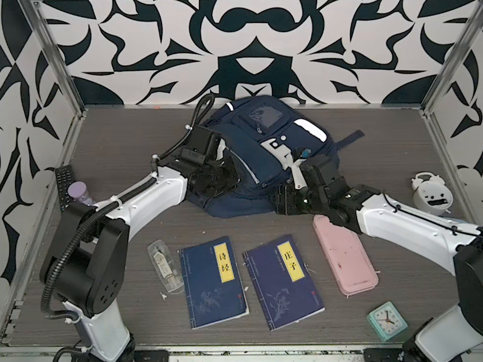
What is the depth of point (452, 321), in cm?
55.9
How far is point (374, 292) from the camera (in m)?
0.855
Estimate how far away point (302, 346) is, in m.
0.788
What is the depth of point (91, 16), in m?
1.025
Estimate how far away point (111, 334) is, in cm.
60.3
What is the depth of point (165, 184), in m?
0.614
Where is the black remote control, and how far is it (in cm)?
(64, 174), 104.0 cm
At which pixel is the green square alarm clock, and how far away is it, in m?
(386, 319), 0.804 m
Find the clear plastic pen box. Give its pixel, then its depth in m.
(171, 276), 0.866 m
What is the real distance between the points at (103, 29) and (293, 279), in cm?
84.6
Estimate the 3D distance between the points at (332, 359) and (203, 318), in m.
0.286
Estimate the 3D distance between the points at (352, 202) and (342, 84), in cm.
68.2
